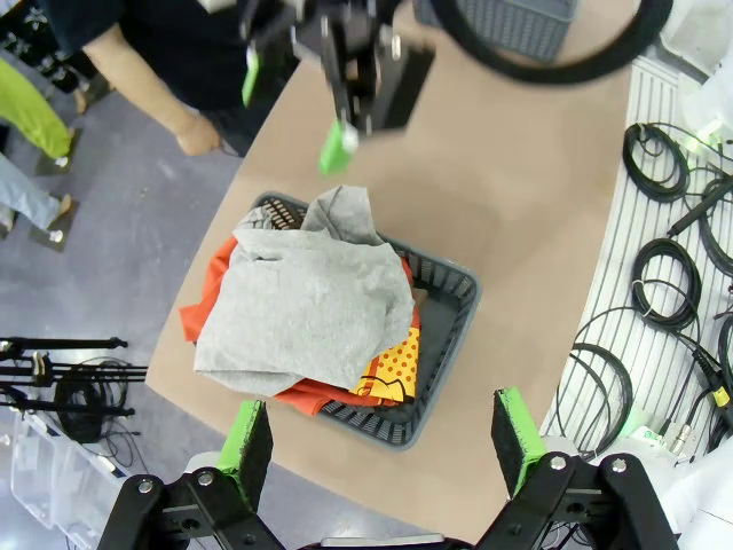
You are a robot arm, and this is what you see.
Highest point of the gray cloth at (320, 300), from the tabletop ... 23 cm
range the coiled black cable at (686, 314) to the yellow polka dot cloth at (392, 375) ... 62 cm
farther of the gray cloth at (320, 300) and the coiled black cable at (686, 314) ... the coiled black cable
